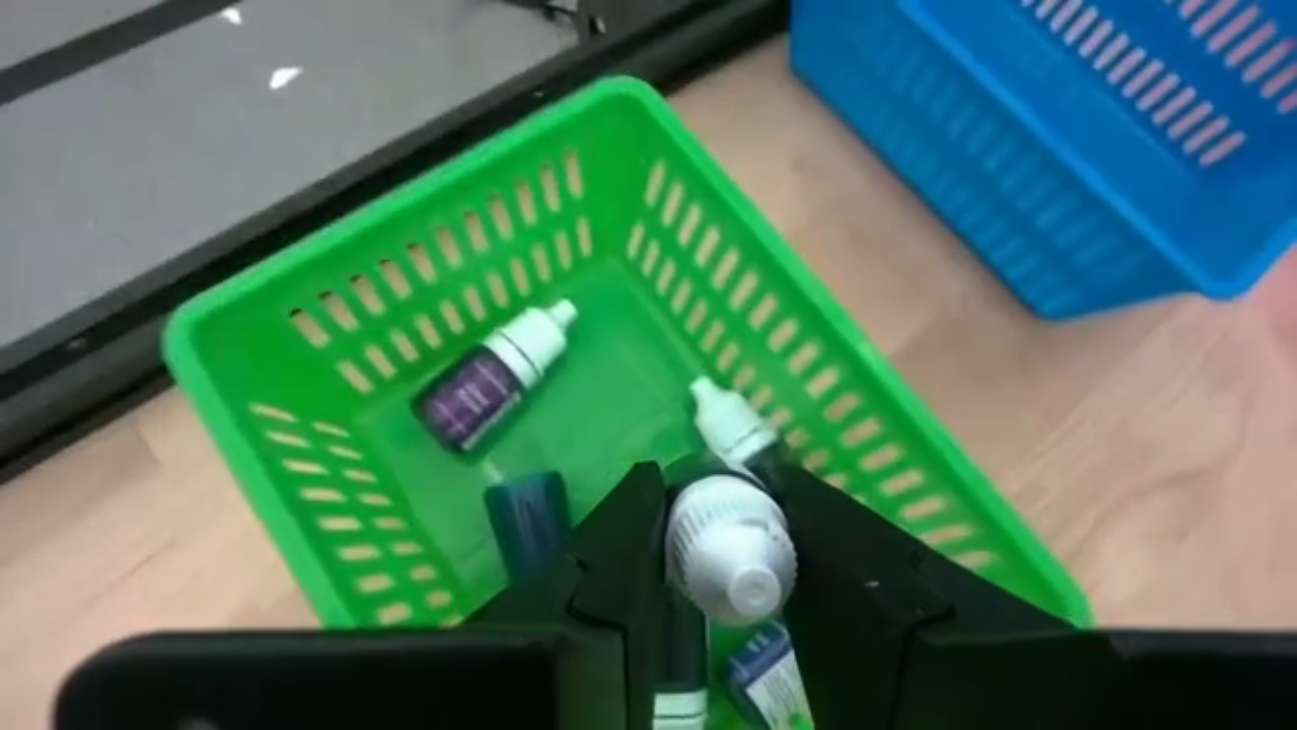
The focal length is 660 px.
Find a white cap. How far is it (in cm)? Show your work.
Location: (732, 556)
Endpoints: (731, 475), (731, 623)
Apparent size = 623 - 475 = 148 px
Real size ≈ 1.9 cm
Distance from the camera = focal length · real size / apparent size = 660 · 1.9 / 148 = 8.5 cm
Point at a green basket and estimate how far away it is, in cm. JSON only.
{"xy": [588, 211], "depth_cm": 17.1}
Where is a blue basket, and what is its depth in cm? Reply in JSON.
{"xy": [1083, 120], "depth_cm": 22.9}
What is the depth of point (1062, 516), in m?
0.184
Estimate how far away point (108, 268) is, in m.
1.013
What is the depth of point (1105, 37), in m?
0.224
